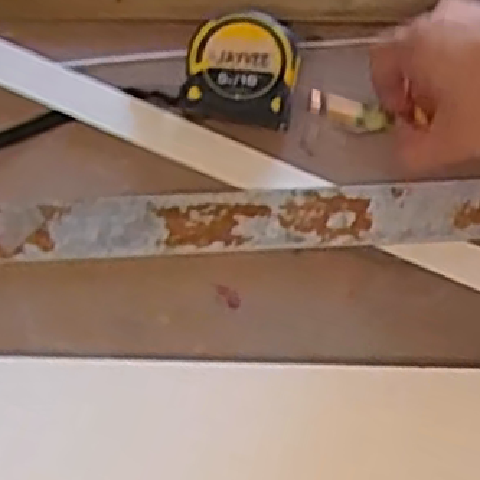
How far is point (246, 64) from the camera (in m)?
0.55
